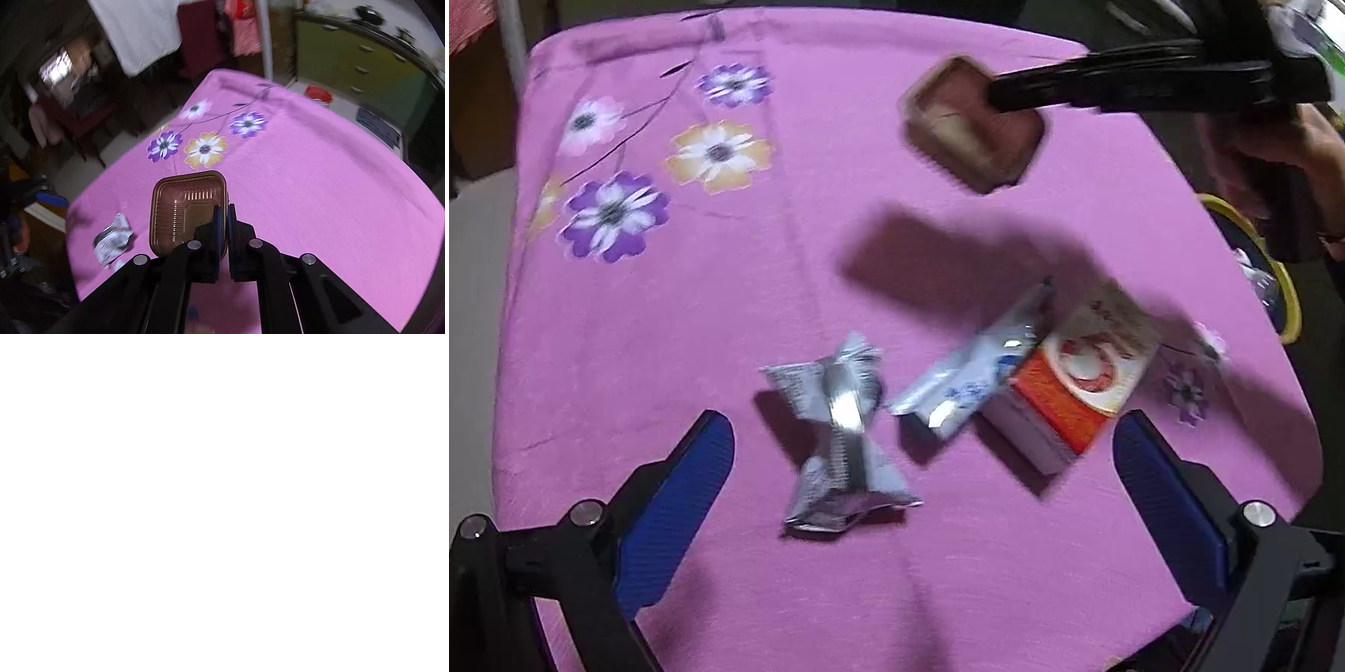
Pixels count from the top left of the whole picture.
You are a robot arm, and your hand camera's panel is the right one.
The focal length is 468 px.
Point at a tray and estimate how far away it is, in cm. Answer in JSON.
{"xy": [965, 132], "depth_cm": 22.8}
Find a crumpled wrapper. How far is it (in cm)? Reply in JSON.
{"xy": [843, 436], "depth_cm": 17.0}
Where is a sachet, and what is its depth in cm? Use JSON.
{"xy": [973, 375], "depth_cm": 21.9}
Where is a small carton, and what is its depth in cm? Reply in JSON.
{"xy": [1070, 391], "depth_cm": 21.5}
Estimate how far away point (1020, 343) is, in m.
0.235
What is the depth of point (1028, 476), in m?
0.223
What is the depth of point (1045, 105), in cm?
22.4
